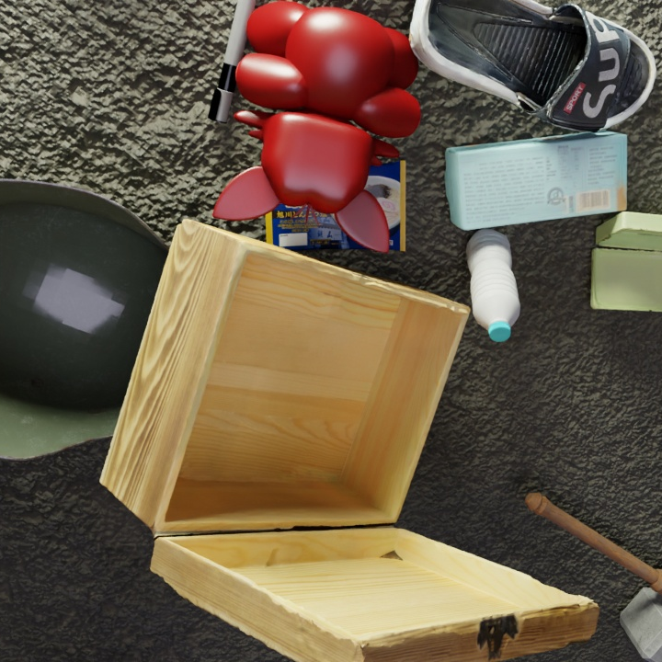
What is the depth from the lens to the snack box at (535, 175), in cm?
82.3
